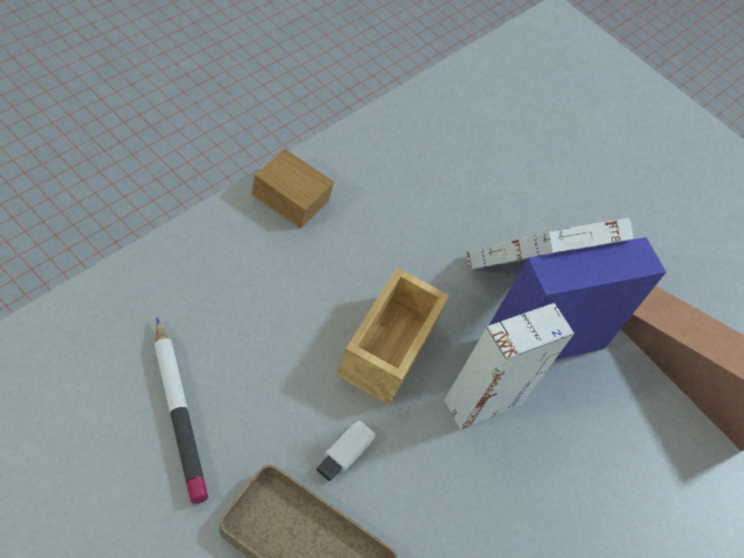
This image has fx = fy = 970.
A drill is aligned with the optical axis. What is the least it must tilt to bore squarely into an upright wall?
approx. 54°
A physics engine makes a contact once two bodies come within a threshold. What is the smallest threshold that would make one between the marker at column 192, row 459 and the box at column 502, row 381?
approx. 17.9 centimetres
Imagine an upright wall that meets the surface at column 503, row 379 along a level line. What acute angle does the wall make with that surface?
approx. 0°
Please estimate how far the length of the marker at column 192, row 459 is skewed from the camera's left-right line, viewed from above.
approx. 72°
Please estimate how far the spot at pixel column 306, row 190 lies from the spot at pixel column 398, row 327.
approx. 12.9 centimetres
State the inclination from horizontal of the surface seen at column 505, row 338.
approx. 1°
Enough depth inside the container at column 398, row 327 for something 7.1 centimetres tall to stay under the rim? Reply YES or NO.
NO
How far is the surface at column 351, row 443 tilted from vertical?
approx. 90°
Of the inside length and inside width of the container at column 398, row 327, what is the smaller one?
approx. 3.2 centimetres
